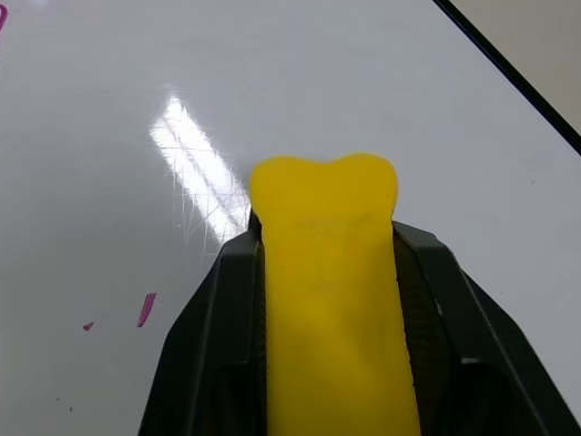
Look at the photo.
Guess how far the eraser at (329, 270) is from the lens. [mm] It's roughly 86 mm from the lens.
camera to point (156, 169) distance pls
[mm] The depth is 123 mm.
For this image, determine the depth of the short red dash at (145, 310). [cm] It's roughly 10.8 cm from the lens.
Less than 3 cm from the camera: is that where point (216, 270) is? nope
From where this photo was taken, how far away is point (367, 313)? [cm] Estimated at 8.2 cm.
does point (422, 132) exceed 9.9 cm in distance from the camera yep
